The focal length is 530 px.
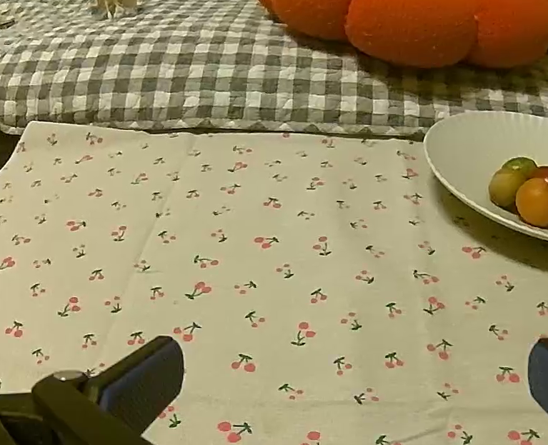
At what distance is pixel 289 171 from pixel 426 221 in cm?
13.0

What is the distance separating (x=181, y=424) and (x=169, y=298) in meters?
0.10

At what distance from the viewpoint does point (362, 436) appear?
9.93 inches

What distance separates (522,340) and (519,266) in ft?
0.24

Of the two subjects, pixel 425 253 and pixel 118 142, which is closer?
pixel 425 253

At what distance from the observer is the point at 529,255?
367 mm

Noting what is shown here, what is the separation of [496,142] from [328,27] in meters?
0.20

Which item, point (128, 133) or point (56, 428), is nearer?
point (56, 428)

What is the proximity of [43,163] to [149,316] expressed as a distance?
0.24 m

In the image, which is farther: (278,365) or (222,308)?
(222,308)

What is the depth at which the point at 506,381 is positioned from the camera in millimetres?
275

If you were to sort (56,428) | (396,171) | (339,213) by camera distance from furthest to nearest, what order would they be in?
(396,171) > (339,213) > (56,428)

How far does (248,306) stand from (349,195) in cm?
14.4

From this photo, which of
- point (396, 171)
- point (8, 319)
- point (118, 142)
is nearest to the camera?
point (8, 319)

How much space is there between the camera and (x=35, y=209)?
42.0 cm

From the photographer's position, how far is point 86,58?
0.54 metres

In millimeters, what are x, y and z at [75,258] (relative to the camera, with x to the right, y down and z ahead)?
(-146, 26, 371)

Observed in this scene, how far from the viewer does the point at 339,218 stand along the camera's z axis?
0.40 metres

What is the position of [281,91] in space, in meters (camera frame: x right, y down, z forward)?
(0.006, -0.128, 0.511)

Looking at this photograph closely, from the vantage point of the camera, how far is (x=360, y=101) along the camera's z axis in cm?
50.5

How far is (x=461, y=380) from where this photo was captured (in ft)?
0.92

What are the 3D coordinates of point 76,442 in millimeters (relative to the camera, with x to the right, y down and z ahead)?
(-33, 35, 77)

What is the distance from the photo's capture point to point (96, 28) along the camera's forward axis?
0.59 meters
